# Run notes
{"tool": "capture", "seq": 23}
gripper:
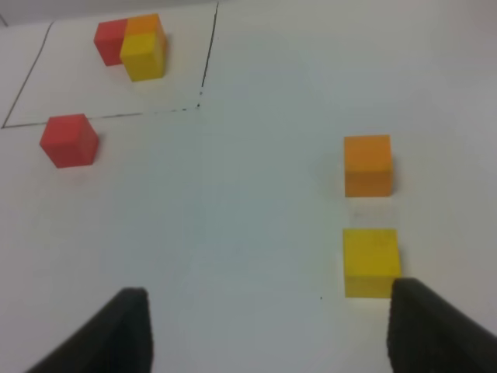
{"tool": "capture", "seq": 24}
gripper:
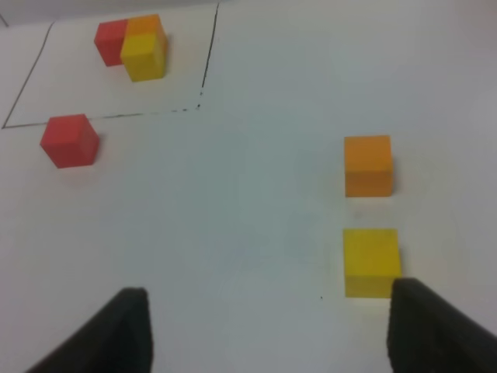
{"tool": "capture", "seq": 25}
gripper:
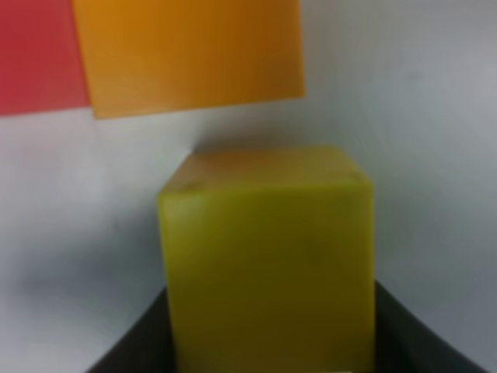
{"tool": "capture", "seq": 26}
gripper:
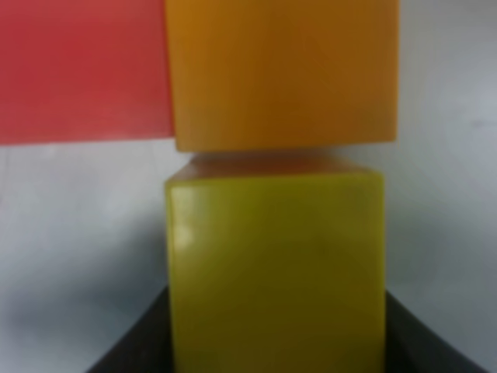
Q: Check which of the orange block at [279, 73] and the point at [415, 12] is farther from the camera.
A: point at [415, 12]
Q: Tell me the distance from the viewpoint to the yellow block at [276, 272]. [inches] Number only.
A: 3.4
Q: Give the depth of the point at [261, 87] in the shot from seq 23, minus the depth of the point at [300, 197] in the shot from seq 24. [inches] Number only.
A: 4.3
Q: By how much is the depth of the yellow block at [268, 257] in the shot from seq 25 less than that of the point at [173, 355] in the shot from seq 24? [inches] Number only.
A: 11.1
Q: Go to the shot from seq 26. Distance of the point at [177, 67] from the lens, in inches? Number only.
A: 3.2
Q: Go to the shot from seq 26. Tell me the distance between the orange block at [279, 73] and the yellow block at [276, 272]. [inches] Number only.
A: 1.4
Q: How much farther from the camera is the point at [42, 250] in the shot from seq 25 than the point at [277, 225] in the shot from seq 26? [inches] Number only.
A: 2.0
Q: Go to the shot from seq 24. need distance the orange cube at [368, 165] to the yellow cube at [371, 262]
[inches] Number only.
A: 3.7
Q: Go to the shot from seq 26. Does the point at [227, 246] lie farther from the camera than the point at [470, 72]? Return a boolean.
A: false
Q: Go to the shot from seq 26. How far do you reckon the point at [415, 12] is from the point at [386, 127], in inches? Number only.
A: 2.1
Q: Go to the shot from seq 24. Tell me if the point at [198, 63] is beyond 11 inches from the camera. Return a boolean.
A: true
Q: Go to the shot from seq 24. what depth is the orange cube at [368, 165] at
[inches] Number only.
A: 16.1
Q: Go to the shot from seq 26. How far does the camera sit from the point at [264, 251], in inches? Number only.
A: 3.4
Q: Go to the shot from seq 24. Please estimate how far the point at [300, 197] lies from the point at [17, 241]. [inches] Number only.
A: 10.9
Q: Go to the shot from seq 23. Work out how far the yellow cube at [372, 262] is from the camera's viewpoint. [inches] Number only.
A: 13.9
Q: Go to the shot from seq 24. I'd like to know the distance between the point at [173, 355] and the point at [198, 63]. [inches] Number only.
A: 14.7
